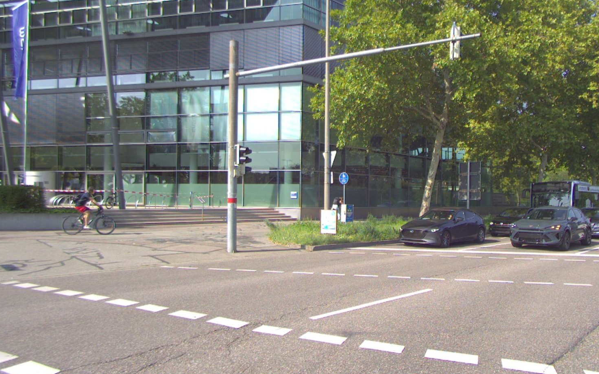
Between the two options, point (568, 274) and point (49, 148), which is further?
point (49, 148)

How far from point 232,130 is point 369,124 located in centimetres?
1066

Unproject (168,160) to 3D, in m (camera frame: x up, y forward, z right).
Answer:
(2.99, 47.98, -15.18)

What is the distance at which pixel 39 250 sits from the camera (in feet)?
37.0

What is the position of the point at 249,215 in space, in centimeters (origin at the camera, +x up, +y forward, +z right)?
(-176, 2546, -314)

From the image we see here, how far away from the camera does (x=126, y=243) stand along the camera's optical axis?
13.1m

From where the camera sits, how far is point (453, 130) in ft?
82.3

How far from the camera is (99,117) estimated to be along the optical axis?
38.7 meters

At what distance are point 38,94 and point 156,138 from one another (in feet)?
35.7

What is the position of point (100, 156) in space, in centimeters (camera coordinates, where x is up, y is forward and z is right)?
(275, 3959, -1875)

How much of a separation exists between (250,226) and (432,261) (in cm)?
1133

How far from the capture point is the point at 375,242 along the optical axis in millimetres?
15217

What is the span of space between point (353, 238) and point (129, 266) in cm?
793

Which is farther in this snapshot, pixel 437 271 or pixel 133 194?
pixel 133 194

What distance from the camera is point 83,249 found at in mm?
11709

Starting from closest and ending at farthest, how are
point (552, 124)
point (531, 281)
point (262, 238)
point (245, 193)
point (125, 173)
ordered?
point (531, 281), point (262, 238), point (552, 124), point (125, 173), point (245, 193)

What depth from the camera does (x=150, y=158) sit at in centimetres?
4819

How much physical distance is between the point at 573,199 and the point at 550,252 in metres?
15.0

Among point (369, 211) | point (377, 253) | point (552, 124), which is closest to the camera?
point (377, 253)

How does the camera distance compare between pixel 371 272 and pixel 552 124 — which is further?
pixel 552 124

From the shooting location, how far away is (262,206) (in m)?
27.3

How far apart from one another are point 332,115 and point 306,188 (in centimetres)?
2306

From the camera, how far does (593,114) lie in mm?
26806
